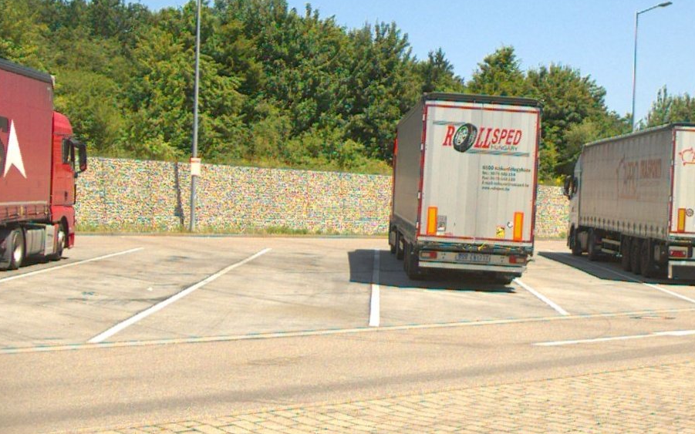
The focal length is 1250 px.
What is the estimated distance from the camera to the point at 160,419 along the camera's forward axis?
9.40 metres

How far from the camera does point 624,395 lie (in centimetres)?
1035

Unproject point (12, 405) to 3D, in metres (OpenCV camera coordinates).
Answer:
(-2.68, 1.44, 10.11)

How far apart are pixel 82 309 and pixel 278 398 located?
31.5 ft

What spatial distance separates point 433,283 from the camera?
28.3m

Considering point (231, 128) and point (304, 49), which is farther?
point (304, 49)

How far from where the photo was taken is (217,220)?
163 ft

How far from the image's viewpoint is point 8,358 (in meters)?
13.8

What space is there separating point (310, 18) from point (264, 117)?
4.94m

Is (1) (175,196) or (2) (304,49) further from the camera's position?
(2) (304,49)

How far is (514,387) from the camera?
10413 mm

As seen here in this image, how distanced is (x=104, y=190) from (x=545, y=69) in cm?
3486

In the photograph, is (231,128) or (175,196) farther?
(231,128)

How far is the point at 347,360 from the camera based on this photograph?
13.8 m

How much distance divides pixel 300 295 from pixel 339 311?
2.76 metres

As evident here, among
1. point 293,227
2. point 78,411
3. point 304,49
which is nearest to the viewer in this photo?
point 78,411

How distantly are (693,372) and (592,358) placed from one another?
221cm

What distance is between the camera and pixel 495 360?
1385 centimetres

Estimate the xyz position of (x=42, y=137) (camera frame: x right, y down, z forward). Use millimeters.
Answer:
(-6651, -1653, 27561)

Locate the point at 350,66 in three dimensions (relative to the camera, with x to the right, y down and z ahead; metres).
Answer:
(0.17, -6.87, 59.81)

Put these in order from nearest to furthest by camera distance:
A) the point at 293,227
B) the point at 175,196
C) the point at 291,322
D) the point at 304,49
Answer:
the point at 291,322 → the point at 175,196 → the point at 293,227 → the point at 304,49

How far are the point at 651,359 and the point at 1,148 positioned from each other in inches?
585

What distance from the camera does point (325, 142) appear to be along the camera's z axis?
5795cm
